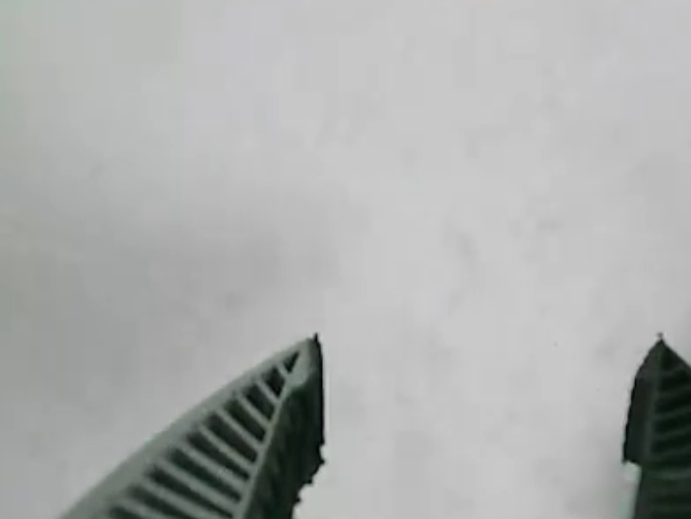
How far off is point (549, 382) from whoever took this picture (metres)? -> 0.227
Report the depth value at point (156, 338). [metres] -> 0.228
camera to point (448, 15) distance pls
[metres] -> 0.268
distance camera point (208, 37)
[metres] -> 0.263
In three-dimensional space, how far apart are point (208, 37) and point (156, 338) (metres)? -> 0.102
